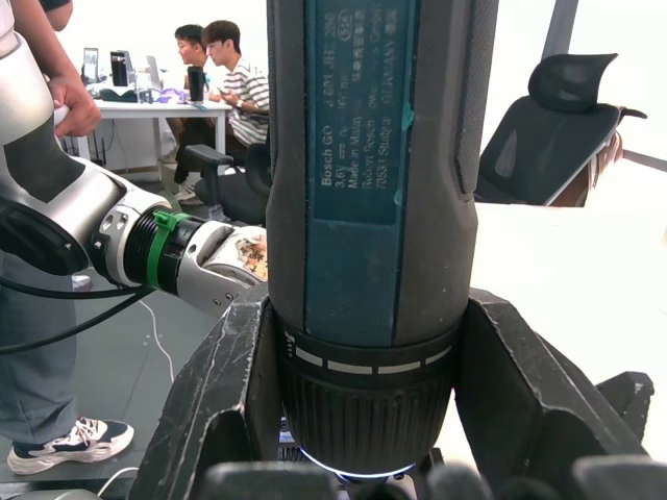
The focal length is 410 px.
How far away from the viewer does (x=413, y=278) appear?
0.212 feet

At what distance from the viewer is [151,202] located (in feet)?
0.907

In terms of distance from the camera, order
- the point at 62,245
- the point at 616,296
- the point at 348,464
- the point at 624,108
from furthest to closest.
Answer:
the point at 624,108
the point at 616,296
the point at 62,245
the point at 348,464

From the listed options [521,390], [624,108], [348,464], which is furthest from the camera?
[624,108]

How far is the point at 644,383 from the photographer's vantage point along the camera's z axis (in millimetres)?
104

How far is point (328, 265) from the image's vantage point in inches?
2.57

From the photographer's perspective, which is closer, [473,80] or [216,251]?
[473,80]

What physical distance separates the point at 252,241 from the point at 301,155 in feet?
0.645

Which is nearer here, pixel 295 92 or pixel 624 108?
pixel 295 92

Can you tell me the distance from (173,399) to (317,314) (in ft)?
0.083

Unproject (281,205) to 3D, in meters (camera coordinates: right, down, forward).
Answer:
(-0.009, -0.007, 0.067)

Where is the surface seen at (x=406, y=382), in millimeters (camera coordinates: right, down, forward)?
(12, 24, 72)

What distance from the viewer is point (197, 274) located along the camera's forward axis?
0.820 feet

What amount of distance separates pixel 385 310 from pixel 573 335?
363 millimetres

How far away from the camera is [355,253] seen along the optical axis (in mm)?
64

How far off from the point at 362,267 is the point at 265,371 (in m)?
0.023

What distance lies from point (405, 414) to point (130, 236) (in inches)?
9.47

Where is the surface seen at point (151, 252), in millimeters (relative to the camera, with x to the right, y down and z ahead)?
(-119, 4, 263)

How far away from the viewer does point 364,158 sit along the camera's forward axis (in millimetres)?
60

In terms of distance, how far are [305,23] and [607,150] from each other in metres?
1.248

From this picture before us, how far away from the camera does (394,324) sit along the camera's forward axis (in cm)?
6.7

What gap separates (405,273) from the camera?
64mm
